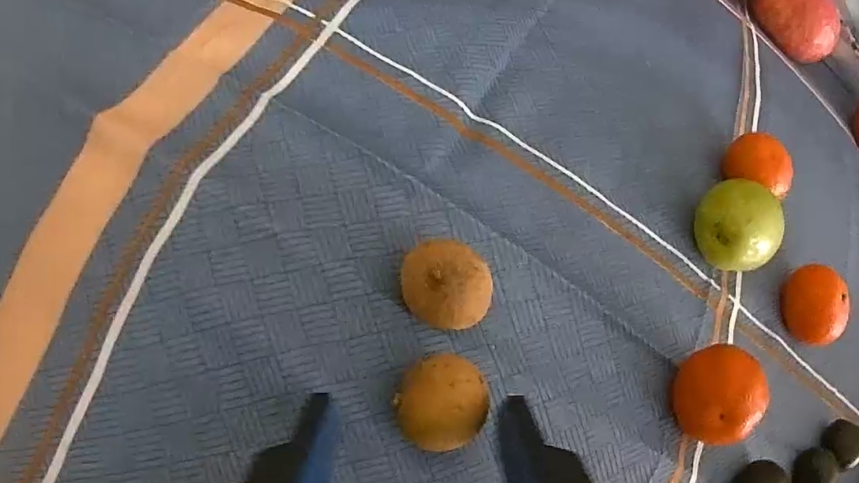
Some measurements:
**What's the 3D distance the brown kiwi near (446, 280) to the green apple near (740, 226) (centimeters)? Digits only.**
11.7

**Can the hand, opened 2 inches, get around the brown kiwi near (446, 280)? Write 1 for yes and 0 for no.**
1

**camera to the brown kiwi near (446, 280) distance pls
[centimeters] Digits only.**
12.9

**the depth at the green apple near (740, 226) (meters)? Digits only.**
0.151

